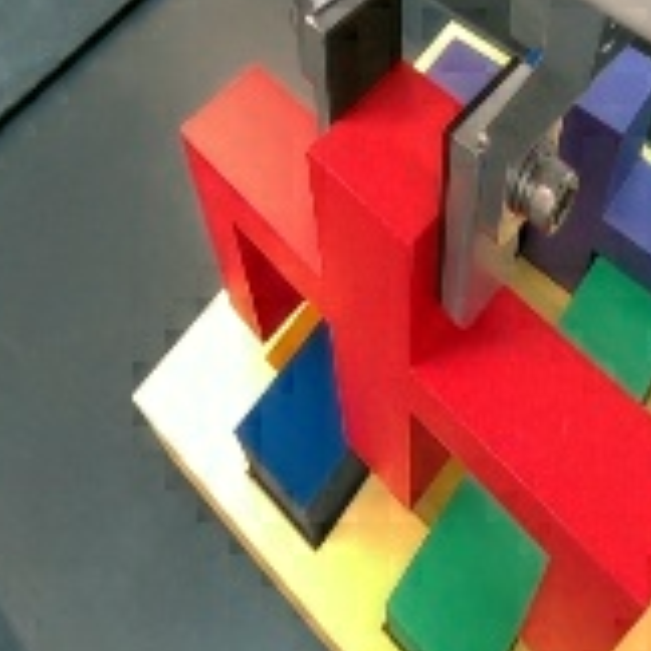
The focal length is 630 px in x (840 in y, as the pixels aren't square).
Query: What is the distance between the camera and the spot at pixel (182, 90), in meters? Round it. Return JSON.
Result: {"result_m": 0.43}
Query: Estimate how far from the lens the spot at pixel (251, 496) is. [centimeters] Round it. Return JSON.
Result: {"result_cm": 25}
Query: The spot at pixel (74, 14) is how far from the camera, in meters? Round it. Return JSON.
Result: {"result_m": 0.45}
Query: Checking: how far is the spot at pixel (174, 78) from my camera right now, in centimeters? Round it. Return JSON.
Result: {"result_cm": 44}
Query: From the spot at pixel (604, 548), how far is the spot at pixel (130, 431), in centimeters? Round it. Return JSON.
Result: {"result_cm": 26}
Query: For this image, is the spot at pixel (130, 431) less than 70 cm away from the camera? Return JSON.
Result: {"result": true}
